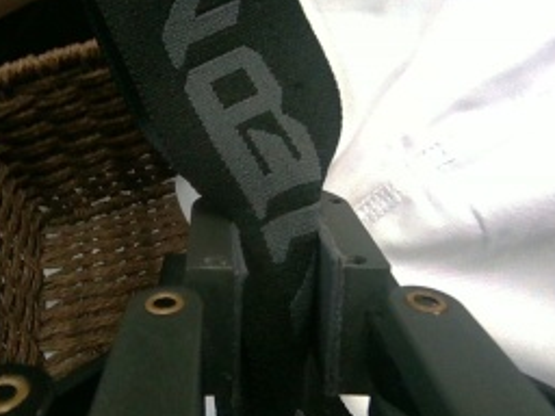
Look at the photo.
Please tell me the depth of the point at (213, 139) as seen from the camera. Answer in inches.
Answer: It's roughly 3.1 in from the lens.
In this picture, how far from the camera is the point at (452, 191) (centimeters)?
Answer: About 26.0 cm.
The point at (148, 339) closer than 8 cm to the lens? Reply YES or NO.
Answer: YES.
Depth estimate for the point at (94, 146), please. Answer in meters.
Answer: The depth is 0.267 m.
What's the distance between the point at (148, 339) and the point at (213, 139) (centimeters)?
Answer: 3.5 cm
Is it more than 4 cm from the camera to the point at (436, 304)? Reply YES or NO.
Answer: YES.
